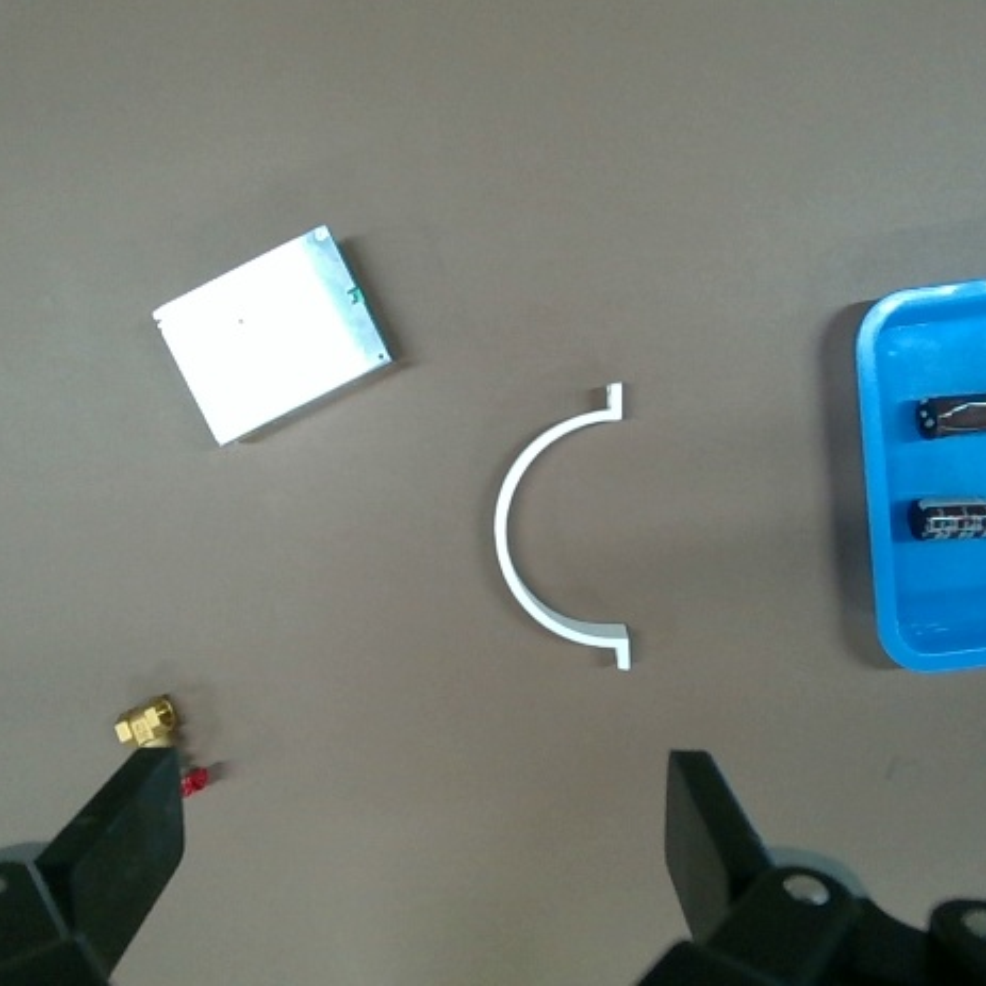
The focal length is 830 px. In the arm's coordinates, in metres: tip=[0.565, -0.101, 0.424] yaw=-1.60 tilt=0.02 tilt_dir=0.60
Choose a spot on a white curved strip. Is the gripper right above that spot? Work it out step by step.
White curved strip: at (603, 635)
Spot straight below the gripper: (469, 528)
Offset right in the picture: about 0.092 m
Offset up in the picture: about -0.075 m
Picture right, in the arm's axes = (cos(yaw), sin(yaw)) = (cos(-1.60), sin(-1.60)) = (-0.029, -1.000)
Picture up, in the arm's axes = (-sin(yaw), cos(yaw)) = (1.000, -0.029)
Move = offset right * picture right + offset up * picture up = 0.092 * (-0.029, -1.000) + (-0.075) * (1.000, -0.029) = (-0.078, -0.090) m
Goal = tip + move = (0.565, -0.101) + (-0.078, -0.090) = (0.487, -0.191) m
Distance to move = sqrt((-0.078)^2 + (-0.090)^2) = 0.119 m
Lined up (within 0.02 m)? 0.119 >= 0.02, so no
